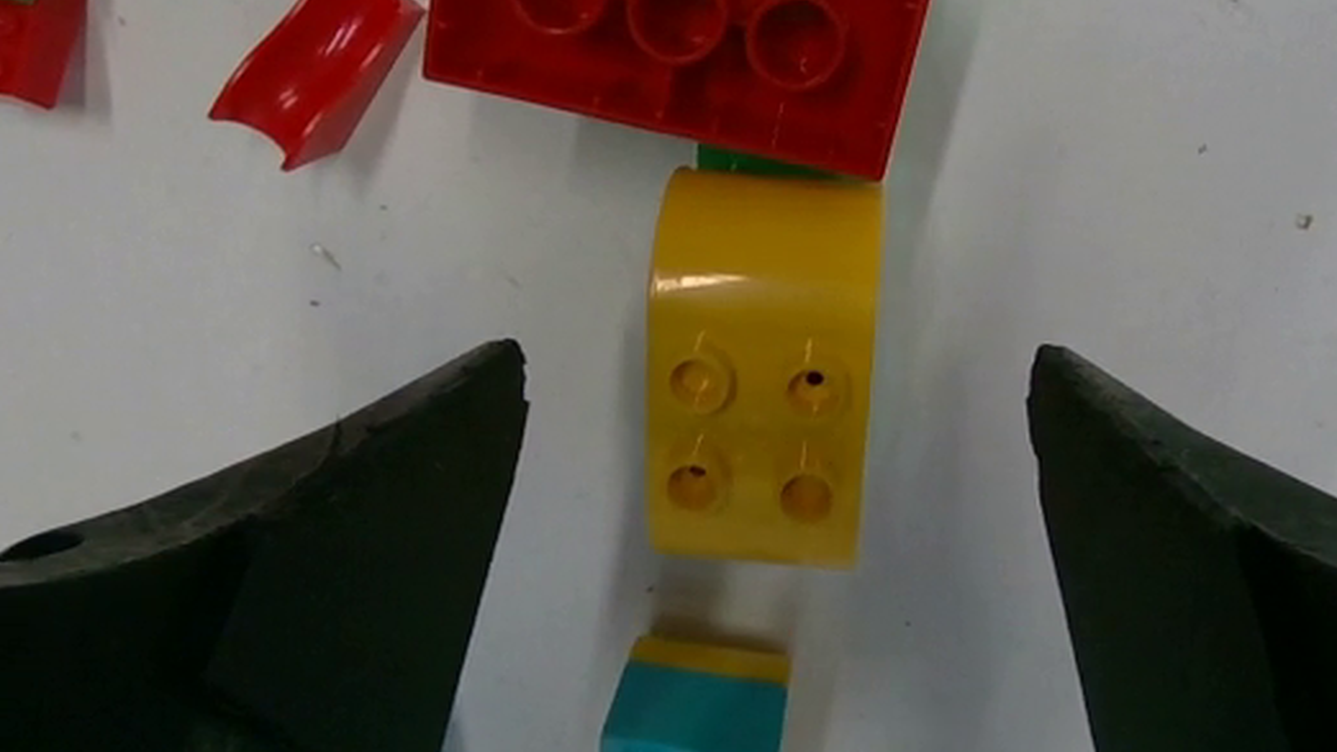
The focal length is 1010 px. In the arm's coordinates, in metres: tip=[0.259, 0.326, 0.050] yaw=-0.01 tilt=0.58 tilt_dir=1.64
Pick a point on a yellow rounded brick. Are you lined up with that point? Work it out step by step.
Yellow rounded brick: pixel (763, 309)
Where the gripper would land: (772, 366)
Offset right in the image ≈ 0.000 m
Offset up in the image ≈ 0.013 m
Image right, in the arm's axes = (cos(yaw), sin(yaw)) = (cos(-0.01), sin(-0.01)) = (1.000, -0.010)
Image up, in the arm's axes = (-sin(yaw), cos(yaw)) = (0.010, 1.000)
Move = offset right * image right + offset up * image up = 0.000 * (1.000, -0.010) + 0.013 * (0.010, 1.000) = (0.000, 0.013) m
New position = tip + move = (0.259, 0.326) + (0.000, 0.013) = (0.259, 0.339) m
Length of the move = sqrt(0.000^2 + 0.013^2) = 0.013 m
Lined up (within 0.02 m)? 0.013 < 0.02, so yes
